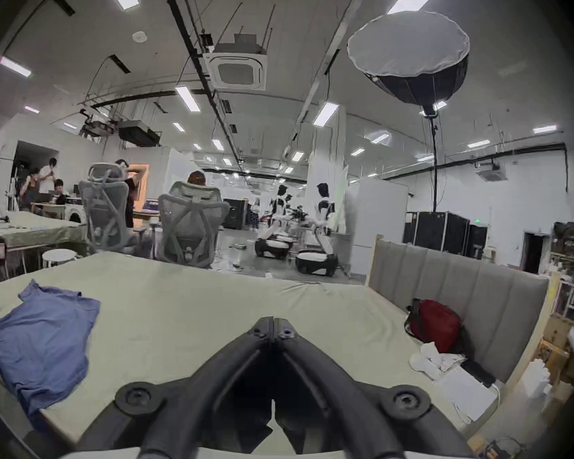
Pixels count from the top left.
Depth estimate for the point at 354,106, please. -> 18.0 ft
Find out if the point at 202,133 is farther than 10 ft from the camera
Reply YES or NO. -> YES
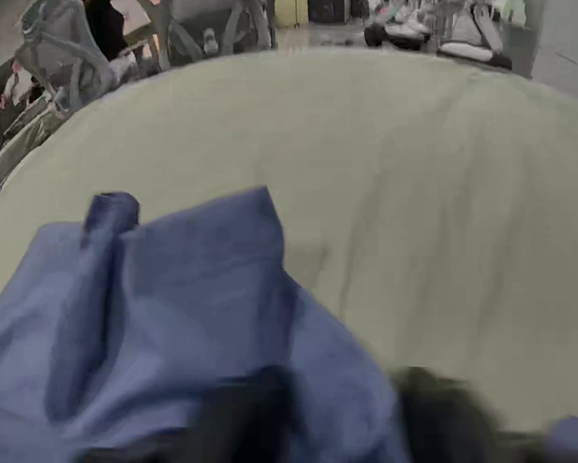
Depth estimate for the point at 382,240, please. -> 0.5 ft
Find out if the point at 504,154 is farther than 0.3 ft from the camera
Reply YES or NO. -> YES
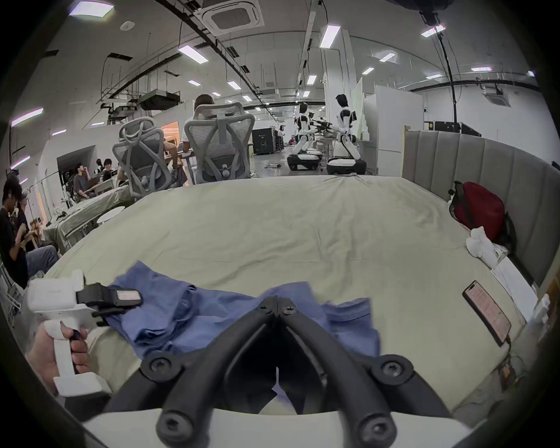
Depth estimate for the point at 174,131, please. -> 17.8 ft
Find out if the point at 340,296 is farther than 1.8 ft from the camera
Reply YES or NO. -> NO
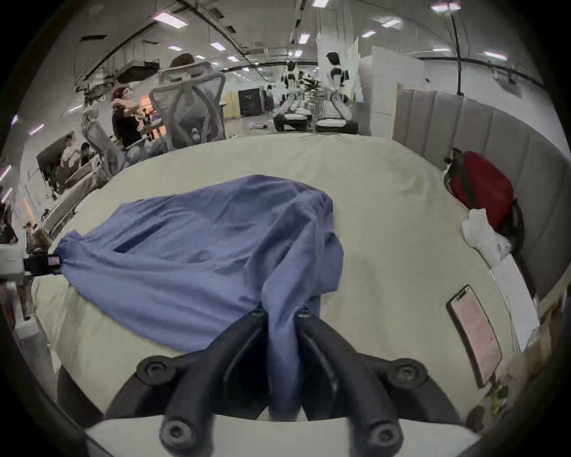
Depth estimate for the point at 359,121, please. -> 8.7 ft
Find out if the point at 238,109 is farther than 30 ft from the camera
Reply YES or NO. -> NO
